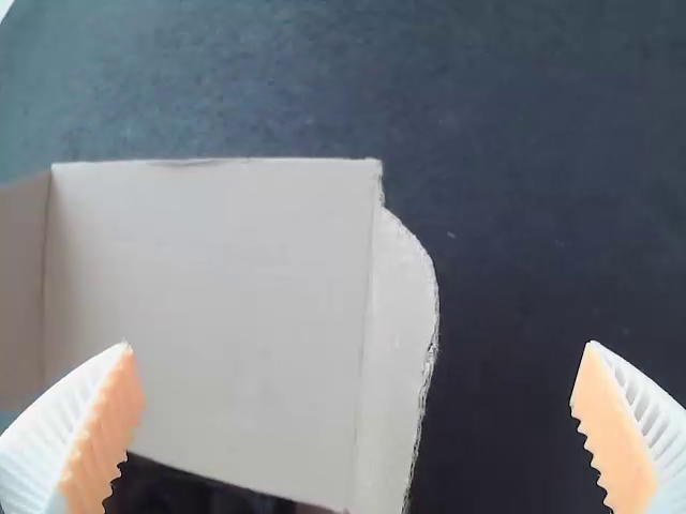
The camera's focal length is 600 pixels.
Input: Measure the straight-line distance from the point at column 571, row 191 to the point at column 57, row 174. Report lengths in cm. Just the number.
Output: 27.3
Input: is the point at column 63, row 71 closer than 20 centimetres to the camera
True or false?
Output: false
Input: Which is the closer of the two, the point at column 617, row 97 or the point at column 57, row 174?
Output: point at column 57, row 174
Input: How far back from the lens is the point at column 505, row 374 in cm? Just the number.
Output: 29.2
